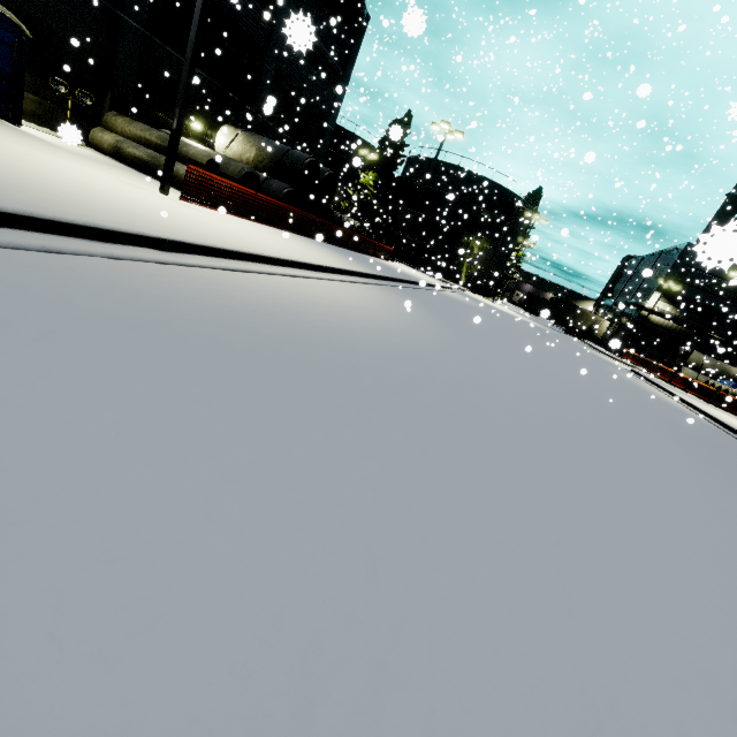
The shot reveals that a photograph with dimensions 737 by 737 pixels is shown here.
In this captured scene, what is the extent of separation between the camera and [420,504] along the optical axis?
97.0 inches

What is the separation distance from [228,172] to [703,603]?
18888mm

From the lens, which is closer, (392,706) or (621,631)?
(392,706)

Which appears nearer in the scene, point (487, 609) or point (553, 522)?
point (487, 609)

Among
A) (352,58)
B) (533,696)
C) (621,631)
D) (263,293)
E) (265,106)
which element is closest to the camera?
(533,696)

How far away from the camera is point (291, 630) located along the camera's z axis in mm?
1422

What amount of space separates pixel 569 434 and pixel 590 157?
14.1 ft

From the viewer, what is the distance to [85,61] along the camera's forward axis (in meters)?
14.3

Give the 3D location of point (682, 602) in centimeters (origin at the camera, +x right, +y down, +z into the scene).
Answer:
(224, 167, 263)

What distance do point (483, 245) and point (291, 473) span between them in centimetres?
4813

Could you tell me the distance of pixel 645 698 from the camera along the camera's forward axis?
1765 millimetres

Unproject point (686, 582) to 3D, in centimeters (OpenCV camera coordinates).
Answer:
(253, 169, 292)

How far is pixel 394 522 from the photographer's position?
2197mm

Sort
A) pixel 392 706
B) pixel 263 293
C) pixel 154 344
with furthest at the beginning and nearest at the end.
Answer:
pixel 263 293
pixel 154 344
pixel 392 706

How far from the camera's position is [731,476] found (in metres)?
7.57

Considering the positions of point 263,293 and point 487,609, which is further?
point 263,293

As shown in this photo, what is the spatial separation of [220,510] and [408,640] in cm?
101

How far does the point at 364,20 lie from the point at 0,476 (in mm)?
33326

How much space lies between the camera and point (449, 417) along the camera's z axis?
4.12 meters

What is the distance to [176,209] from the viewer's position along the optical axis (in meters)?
8.43

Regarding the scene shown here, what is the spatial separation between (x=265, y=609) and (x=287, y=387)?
197cm

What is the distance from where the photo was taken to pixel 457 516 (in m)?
2.50

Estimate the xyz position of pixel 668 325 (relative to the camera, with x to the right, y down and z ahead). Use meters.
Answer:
(37.29, -5.37, 45.81)
